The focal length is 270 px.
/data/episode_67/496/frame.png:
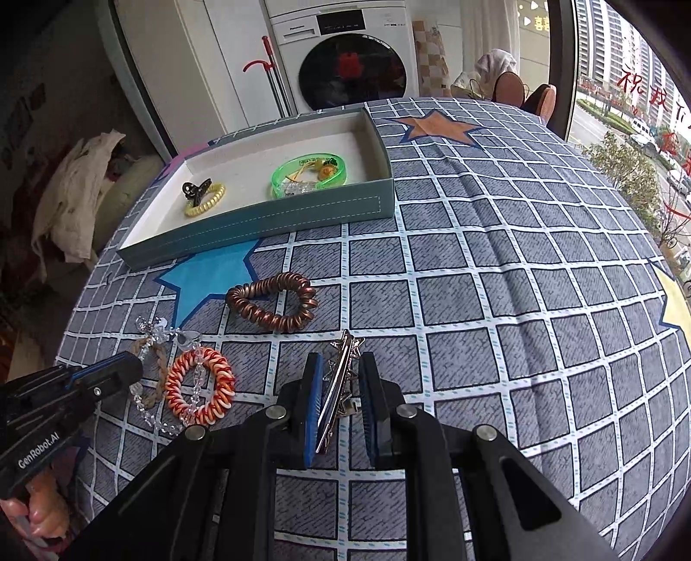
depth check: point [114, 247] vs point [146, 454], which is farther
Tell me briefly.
point [114, 247]
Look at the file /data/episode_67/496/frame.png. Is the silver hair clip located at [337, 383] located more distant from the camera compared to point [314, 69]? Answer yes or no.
No.
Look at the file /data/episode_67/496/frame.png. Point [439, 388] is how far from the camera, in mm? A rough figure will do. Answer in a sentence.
Its depth is about 125 mm.
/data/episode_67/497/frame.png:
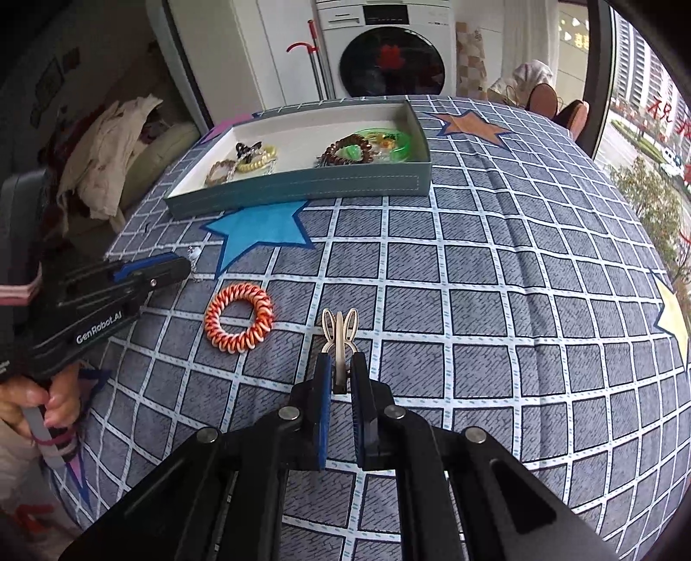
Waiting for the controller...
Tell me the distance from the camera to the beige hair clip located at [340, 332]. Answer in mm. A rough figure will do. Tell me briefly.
136 mm from the camera.
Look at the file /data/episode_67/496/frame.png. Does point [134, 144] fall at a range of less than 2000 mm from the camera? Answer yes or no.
Yes.
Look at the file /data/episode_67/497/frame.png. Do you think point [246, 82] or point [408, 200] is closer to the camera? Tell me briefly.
Point [408, 200], it seems.
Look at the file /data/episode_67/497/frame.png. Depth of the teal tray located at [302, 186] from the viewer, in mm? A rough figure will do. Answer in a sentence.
The camera is 230 mm from the teal tray located at [302, 186].
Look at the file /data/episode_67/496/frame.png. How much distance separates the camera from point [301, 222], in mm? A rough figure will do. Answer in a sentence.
I'd estimate 206 mm.
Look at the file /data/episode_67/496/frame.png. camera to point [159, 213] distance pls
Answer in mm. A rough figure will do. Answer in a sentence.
I'd estimate 288 mm.
